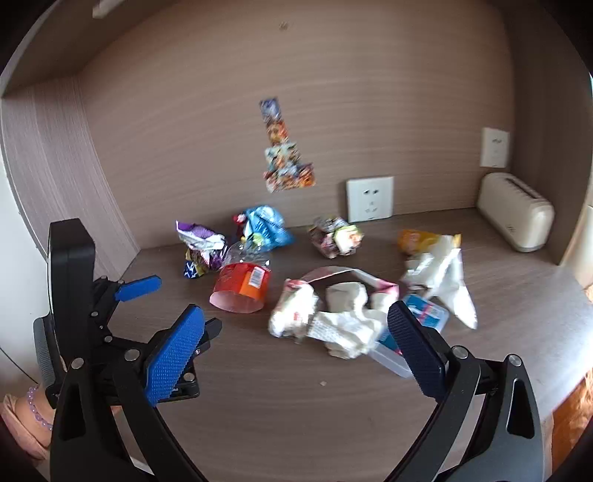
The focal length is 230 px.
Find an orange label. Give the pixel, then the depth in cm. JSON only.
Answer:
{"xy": [243, 286], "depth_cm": 28.0}

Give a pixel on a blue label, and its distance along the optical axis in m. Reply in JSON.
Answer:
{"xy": [430, 314], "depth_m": 0.207}

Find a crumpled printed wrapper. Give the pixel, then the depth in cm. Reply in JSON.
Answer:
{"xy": [335, 241], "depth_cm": 31.8}

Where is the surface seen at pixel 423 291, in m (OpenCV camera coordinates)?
(0.149, 0.057, 0.232)

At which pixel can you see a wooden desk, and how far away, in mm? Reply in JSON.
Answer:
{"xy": [297, 400], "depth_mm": 189}

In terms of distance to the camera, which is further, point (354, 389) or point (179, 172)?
point (179, 172)

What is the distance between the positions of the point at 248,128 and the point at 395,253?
1.026 feet

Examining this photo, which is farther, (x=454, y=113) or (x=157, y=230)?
(x=157, y=230)

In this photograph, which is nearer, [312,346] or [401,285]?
[312,346]

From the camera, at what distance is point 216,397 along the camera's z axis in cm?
19.9

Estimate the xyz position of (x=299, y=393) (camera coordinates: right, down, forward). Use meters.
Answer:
(0.003, 0.153, 0.196)

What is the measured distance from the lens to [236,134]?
1.120 ft

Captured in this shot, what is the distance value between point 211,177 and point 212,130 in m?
0.09

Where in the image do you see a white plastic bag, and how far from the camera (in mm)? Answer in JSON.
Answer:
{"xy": [445, 282], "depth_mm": 225}

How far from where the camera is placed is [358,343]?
0.21 m

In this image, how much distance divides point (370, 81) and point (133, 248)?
0.62m

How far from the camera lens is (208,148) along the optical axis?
0.35 m

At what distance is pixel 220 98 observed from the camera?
301mm

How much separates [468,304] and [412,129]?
0.958ft

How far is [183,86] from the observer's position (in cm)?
28.1

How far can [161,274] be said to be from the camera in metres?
0.40

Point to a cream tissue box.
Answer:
(515,219)

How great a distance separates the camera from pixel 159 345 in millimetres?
71
